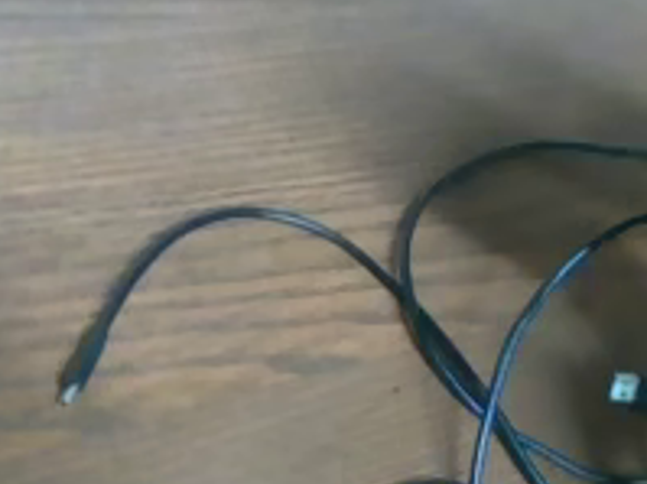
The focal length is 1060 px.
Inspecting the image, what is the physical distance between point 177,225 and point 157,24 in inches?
4.35

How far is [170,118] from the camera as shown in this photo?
18.99 inches

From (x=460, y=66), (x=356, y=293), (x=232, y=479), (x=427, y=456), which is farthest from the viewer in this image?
(x=460, y=66)

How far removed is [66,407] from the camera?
396mm

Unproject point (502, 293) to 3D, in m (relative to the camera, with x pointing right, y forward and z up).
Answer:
(0.083, 0.484, -0.024)

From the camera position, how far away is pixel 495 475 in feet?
1.415

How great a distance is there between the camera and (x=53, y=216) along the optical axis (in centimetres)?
43.8

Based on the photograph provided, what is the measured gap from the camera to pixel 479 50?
566 mm

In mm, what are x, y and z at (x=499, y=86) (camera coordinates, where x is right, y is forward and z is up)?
(92, 556, 80)

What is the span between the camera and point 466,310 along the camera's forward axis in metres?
0.473

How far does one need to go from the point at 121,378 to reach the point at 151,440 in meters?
0.027

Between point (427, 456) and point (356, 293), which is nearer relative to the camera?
point (427, 456)

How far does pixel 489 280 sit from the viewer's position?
486mm

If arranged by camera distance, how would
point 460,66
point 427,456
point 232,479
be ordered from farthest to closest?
point 460,66, point 427,456, point 232,479

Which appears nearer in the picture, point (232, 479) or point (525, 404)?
point (232, 479)

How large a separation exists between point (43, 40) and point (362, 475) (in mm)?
237

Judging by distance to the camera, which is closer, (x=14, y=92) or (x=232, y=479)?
(x=232, y=479)

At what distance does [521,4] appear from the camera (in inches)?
23.42

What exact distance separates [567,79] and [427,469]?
252mm

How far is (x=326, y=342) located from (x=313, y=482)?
0.063 metres

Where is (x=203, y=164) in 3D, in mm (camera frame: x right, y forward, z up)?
(-52, 474, 33)

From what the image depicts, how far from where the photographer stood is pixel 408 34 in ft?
1.827

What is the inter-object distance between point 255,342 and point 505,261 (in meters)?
0.132
